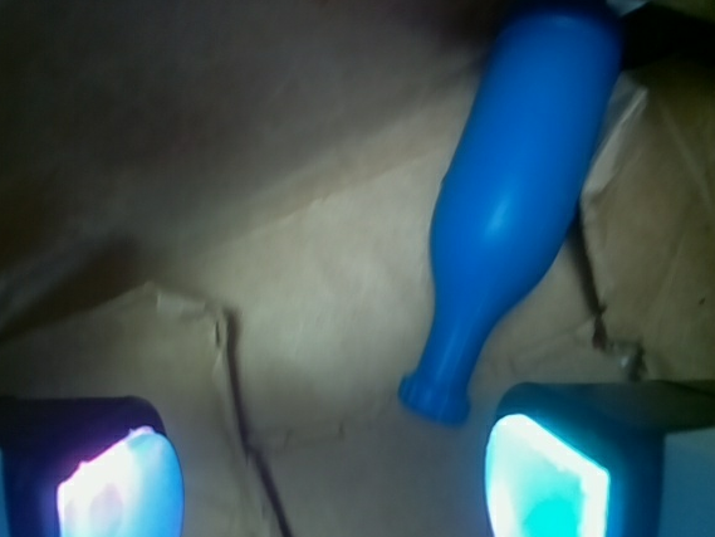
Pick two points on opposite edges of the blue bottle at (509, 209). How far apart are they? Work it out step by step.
True size ~ 3.2 cm
Opposite edges: (443, 184), (567, 231)
Size in pixels = sqrt((567 - 443)**2 + (231 - 184)**2) = 133 px
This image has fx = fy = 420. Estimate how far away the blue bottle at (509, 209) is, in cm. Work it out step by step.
Depth = focal length * true size / size in pixels = 420 * 3.2 / 133 = 10.1 cm
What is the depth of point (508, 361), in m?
0.114
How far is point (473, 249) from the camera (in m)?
0.097
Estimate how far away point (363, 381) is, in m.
0.117
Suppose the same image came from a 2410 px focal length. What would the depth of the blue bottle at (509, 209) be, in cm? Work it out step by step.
Depth = focal length * true size / size in pixels = 2410 * 3.2 / 133 = 58.0 cm
